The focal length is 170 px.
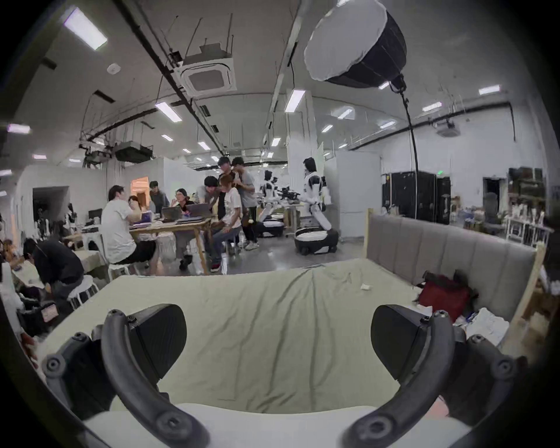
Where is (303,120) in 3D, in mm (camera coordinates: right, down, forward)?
(885, -3863, 5384)

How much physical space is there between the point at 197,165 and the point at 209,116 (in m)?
2.438

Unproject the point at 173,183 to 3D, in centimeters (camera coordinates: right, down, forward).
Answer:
(-453.7, -173.2, 602.1)

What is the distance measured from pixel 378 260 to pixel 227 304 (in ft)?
3.271

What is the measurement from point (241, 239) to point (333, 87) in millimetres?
6064

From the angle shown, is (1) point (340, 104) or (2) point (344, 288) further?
(1) point (340, 104)

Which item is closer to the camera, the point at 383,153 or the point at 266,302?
the point at 266,302

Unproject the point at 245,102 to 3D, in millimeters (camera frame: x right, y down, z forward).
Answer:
(-1386, -4834, 5360)

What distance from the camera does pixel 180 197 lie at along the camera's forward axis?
2178 millimetres

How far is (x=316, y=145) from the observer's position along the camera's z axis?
5586 millimetres

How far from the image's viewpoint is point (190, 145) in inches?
249.80

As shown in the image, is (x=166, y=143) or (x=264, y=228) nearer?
(x=264, y=228)

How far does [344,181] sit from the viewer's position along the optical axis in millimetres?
2953

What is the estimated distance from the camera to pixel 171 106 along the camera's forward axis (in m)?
2.776

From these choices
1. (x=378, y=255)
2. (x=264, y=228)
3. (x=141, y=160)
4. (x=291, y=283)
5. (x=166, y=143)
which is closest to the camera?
(x=291, y=283)

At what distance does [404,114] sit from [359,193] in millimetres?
6584

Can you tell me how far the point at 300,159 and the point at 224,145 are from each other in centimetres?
435.6

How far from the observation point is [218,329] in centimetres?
55.3

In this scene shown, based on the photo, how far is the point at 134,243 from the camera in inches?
51.34

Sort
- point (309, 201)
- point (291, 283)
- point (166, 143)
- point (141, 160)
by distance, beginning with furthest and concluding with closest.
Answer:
point (166, 143) > point (141, 160) > point (309, 201) > point (291, 283)

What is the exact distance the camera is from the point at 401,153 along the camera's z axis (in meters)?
5.227

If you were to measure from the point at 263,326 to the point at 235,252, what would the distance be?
7.975ft

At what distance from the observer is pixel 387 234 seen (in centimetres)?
92.1
